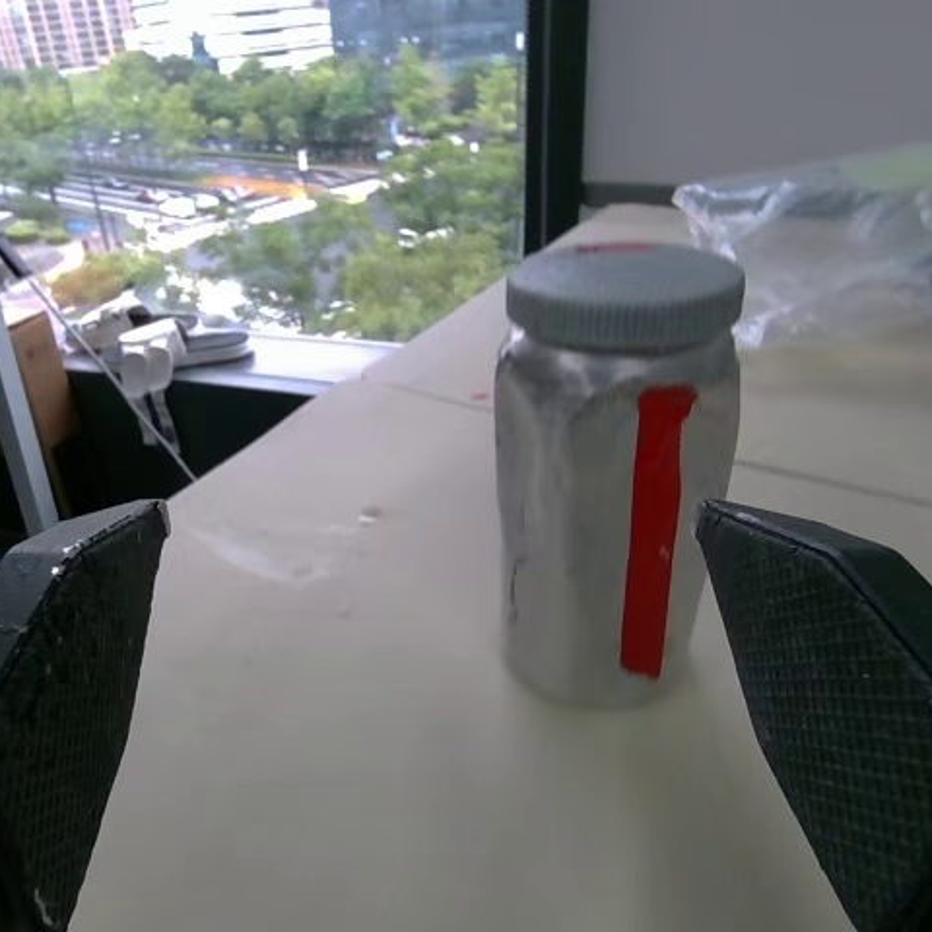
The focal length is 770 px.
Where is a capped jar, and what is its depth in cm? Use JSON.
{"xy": [618, 474], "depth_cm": 15.5}
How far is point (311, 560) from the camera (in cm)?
24.3
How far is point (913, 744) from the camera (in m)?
0.062
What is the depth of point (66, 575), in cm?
7.1
